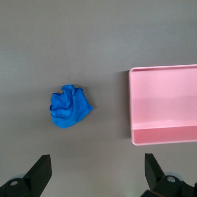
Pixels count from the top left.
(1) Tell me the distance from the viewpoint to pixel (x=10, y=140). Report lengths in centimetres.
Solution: 62 cm
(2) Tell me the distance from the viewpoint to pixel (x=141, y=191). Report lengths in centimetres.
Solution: 64 cm
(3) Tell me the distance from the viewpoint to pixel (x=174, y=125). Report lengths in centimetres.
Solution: 57 cm
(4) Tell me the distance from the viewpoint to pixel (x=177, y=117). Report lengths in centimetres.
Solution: 56 cm
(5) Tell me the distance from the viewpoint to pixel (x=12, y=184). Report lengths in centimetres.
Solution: 10 cm
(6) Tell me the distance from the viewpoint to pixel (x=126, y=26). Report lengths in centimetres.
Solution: 51 cm
